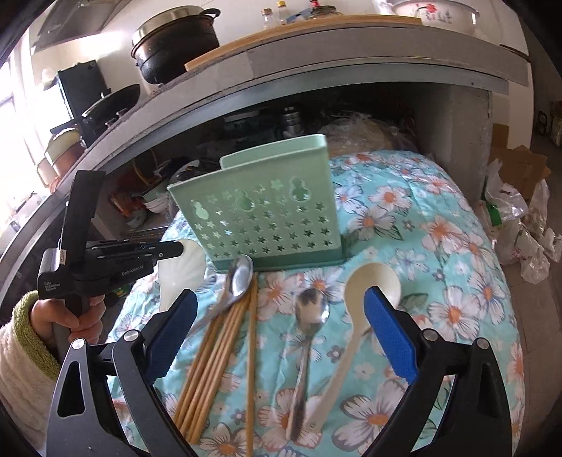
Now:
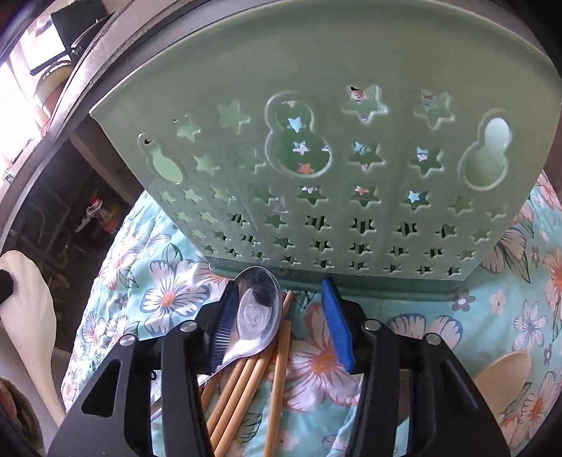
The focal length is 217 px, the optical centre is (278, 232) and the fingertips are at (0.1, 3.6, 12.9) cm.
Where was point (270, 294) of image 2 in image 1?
[246, 269]
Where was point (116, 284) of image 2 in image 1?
[152, 290]
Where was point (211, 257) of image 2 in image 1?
[216, 261]
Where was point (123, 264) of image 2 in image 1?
[157, 277]
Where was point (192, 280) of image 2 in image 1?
[206, 275]
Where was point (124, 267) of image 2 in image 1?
[158, 278]
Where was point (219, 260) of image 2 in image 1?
[220, 261]
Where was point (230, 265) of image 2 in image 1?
[225, 264]
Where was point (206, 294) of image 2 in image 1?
[214, 281]
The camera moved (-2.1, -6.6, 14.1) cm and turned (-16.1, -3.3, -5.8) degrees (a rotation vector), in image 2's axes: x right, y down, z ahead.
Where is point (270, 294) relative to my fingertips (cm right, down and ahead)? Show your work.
In image 1: (246, 269)
Lens distortion: small
Without the rotation = (246, 269) rotated by (16.1, 3.3, 5.8) degrees = (258, 205)
Shift in y = 205 - 294 = -89 px
Pixels from centre = 205 - 232 = -27 px
Depth = (focal length * move down - pixels from centre * move ahead) / shift = (217 * (-6.6) - (-27) * 14.1) / (-89) = (-1432.2 - (-380.7)) / (-89) = -1051.5 / (-89) = 11.8 cm
Right of the camera = (x - centre x) * depth / focal length = (270 - 278) * 11.8 / 217 = -0.4 cm
Down from the camera = (y - centre y) * depth / focal length = (294 - 232) * 11.8 / 217 = 3.4 cm
From the fingertips = (right, down, depth) - fingertips = (-0.4, 3.4, 11.8) - (0.1, 3.6, 12.9) = (-0.5, -0.2, -1.1) cm
Between the fingers? yes
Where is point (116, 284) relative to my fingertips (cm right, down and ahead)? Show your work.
In image 1: (152, 290)
Lens distortion: noticeable, but triangulation still works here
Without the rotation = (152, 290) rotated by (16.1, 3.3, 5.8) degrees = (169, 215)
Shift in y = 215 - 284 = -69 px
Pixels from centre = 215 - 232 = -17 px
Depth = (focal length * move down - pixels from centre * move ahead) / shift = (217 * (-6.6) - (-17) * 14.1) / (-69) = (-1432.2 - (-239.7)) / (-69) = -1192.5 / (-69) = 17.3 cm
Right of the camera: about -16.8 cm
Down from the camera: about 5.4 cm
From the fingertips = (right, down, depth) - fingertips = (-16.8, 5.4, 17.3) - (0.1, 3.6, 12.9) = (-16.9, 1.8, 4.4) cm
Between the fingers? no
